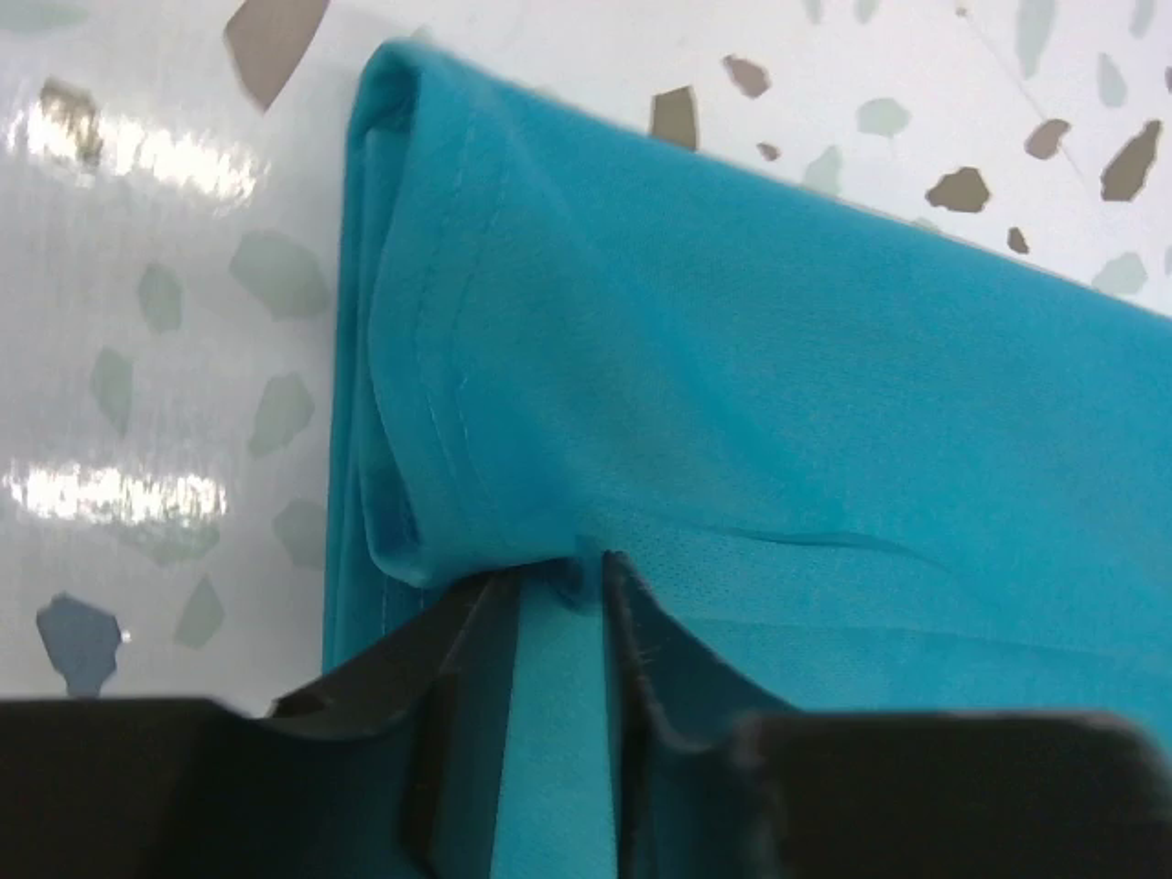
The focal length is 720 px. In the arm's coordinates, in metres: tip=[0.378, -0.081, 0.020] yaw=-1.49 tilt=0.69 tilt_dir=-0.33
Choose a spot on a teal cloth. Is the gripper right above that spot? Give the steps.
Teal cloth: pixel (872, 444)
Spot straight below the gripper: (550, 552)
Offset right in the picture ≈ 0.082 m
Offset up in the picture ≈ 0.018 m
Picture right, in the arm's axes = (cos(yaw), sin(yaw)) = (cos(-1.49), sin(-1.49)) = (0.081, -0.997)
Picture up, in the arm's axes = (-sin(yaw), cos(yaw)) = (0.997, 0.081)
Move = offset right × picture right + offset up × picture up = 0.082 × (0.081, -0.997) + 0.018 × (0.997, 0.081) = (0.025, -0.080) m
Goal = tip + move = (0.378, -0.081) + (0.025, -0.080) = (0.403, -0.161) m
Length of the move = √(0.025² + (-0.080)²) = 0.084 m
Lined up (within 0.02 m)? 0.084 ≥ 0.02, so no
